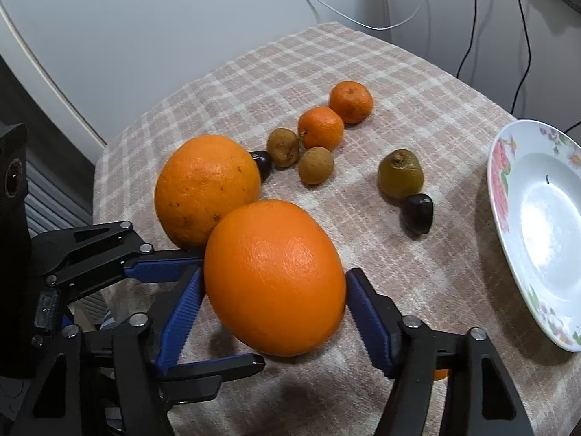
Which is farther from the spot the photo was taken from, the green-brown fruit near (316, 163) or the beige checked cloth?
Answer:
the green-brown fruit
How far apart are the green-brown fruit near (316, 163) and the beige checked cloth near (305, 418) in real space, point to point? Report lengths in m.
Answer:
approximately 0.160 m
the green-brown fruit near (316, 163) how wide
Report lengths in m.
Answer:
approximately 0.025 m
